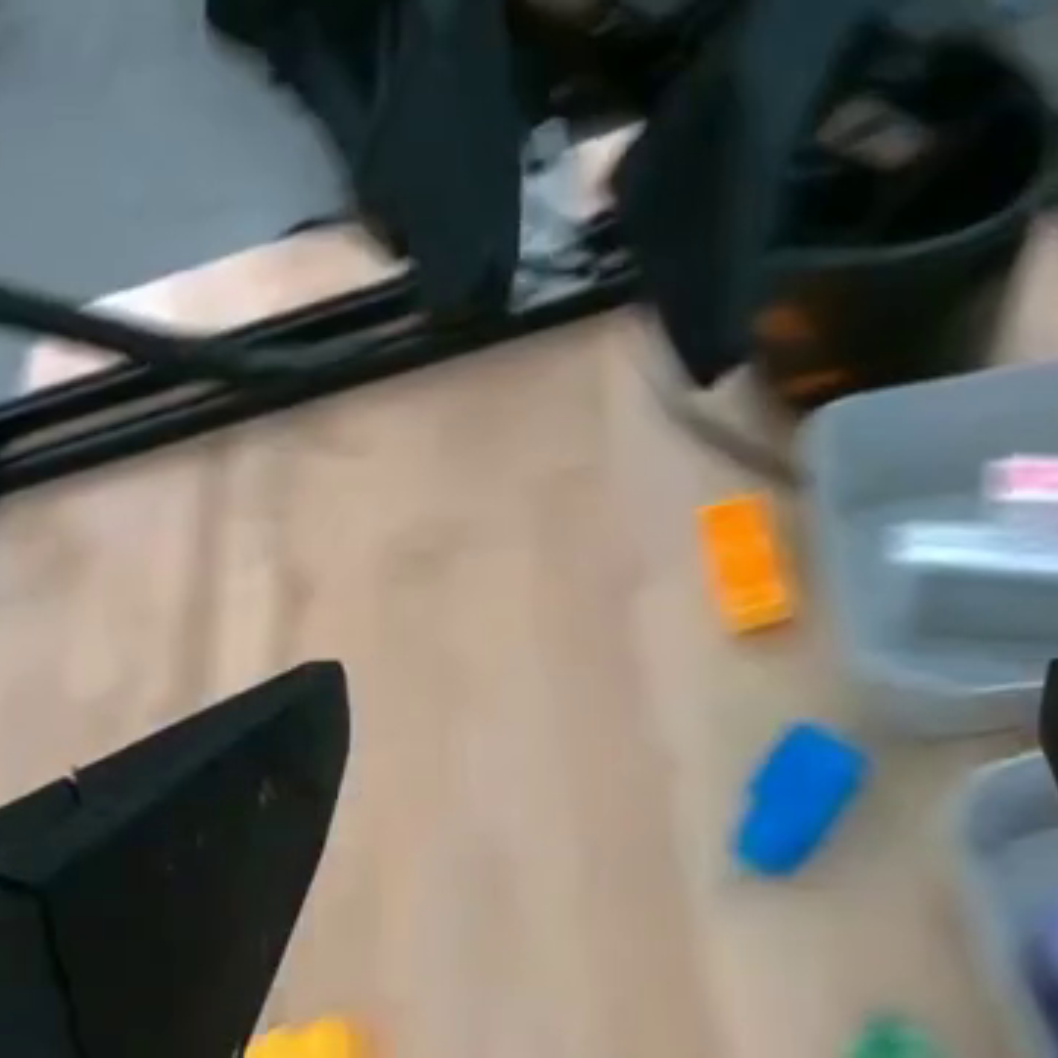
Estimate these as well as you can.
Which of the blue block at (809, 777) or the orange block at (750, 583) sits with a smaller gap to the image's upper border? the orange block
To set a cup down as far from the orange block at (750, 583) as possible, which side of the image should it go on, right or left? left
